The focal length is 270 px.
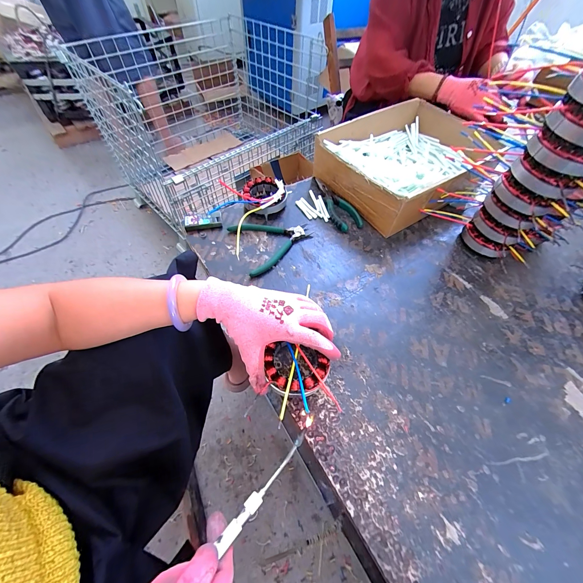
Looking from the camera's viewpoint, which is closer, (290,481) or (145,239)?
(290,481)

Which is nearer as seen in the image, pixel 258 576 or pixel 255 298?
pixel 255 298

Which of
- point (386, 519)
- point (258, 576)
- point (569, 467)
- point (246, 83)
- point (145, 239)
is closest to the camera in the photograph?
point (386, 519)

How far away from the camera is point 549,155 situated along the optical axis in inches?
13.73

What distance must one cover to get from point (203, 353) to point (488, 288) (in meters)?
0.505

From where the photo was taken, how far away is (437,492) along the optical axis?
0.286 meters

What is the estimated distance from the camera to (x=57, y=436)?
30.9 cm

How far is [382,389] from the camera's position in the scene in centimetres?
34.6

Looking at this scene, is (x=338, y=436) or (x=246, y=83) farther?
(x=246, y=83)

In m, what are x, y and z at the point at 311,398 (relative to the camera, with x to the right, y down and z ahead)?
(0.025, 0.135, 0.335)

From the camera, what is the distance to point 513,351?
38.2cm

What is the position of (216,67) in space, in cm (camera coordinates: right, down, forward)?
(-36.5, -108.4, 128.4)

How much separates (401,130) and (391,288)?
446 millimetres

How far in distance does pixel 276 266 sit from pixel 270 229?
85 mm

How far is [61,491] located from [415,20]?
116.7 cm

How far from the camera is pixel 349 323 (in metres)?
0.398

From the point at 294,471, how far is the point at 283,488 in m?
0.048

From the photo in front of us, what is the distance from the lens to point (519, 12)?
48.92 inches

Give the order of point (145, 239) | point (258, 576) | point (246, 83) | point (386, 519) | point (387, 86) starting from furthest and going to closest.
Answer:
point (246, 83), point (145, 239), point (387, 86), point (258, 576), point (386, 519)

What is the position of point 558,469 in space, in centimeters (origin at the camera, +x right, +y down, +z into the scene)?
(30.3, 20.3, 30.2)

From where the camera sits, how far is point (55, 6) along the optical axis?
1.148m

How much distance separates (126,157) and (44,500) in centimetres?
131.6

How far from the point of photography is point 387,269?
0.458m
